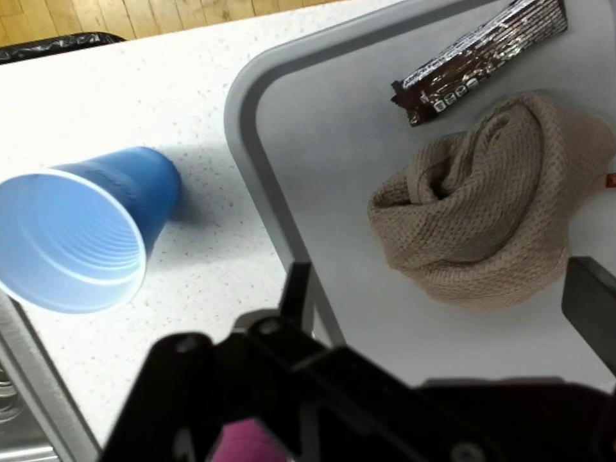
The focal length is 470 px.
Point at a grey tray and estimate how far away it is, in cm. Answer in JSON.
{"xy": [322, 138], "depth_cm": 35.5}
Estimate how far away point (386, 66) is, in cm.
33.4
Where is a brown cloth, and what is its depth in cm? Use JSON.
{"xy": [470, 212], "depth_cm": 29.5}
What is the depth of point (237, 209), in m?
0.379
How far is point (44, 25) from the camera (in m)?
1.116
